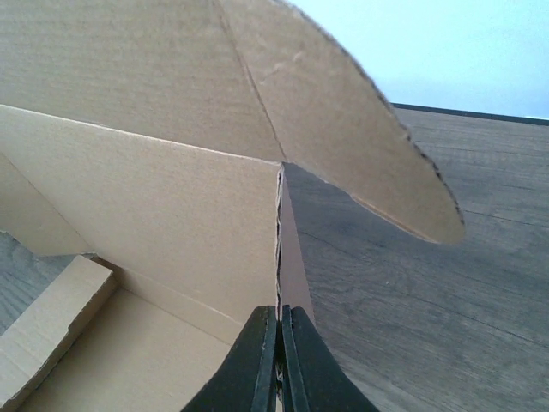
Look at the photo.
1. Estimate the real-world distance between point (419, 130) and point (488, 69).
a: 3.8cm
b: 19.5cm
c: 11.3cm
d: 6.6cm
c
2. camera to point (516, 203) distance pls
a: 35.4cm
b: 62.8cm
a
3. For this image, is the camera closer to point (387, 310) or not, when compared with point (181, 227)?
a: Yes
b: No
b
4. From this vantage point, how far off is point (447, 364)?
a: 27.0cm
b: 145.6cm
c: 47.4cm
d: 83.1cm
a
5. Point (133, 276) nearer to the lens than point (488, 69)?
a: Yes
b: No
a
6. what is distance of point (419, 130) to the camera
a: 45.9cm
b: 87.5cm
a
